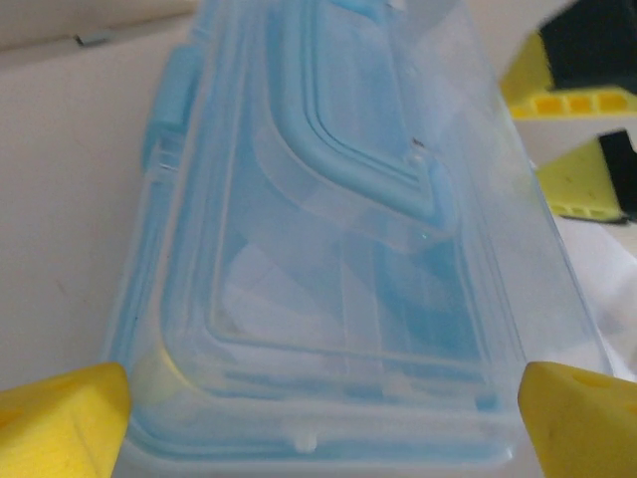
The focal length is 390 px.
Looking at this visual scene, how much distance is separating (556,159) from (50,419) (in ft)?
0.988

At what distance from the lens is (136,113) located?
24.4 centimetres

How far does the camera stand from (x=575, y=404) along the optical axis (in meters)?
0.075

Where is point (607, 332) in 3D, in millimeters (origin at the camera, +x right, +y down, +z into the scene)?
(271, 88, 364)

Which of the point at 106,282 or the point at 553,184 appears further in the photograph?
the point at 553,184

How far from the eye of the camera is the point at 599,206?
0.804 ft

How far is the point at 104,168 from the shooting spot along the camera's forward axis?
0.707 feet

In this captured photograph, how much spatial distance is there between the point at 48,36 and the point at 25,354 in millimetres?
203

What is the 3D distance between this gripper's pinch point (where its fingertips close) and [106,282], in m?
0.140

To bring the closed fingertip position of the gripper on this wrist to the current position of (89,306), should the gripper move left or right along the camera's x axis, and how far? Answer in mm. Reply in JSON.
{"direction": "left", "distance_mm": 107}

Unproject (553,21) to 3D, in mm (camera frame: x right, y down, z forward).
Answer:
(112, -103, 184)

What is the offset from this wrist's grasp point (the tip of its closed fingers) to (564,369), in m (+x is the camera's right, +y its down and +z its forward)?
(0.052, -0.006, -0.010)

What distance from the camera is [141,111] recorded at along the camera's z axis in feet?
0.809

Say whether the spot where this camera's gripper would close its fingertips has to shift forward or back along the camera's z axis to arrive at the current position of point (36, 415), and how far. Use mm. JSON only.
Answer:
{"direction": "back", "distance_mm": 26}

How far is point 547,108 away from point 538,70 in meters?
0.018

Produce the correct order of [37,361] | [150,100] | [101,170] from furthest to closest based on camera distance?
[150,100] → [101,170] → [37,361]

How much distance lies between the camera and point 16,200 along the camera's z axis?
186 millimetres

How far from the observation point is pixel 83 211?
0.198 m

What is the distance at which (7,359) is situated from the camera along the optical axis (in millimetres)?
155

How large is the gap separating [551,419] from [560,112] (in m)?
0.158

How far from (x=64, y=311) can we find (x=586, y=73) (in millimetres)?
253

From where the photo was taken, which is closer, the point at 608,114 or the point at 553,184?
the point at 608,114

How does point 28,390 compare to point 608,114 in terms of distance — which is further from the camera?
point 608,114

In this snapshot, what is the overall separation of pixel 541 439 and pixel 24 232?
0.215m

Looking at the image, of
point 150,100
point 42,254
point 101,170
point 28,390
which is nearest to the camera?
point 28,390

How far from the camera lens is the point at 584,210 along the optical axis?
0.835ft

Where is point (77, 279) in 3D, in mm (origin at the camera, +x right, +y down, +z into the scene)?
(-113, 19, 181)
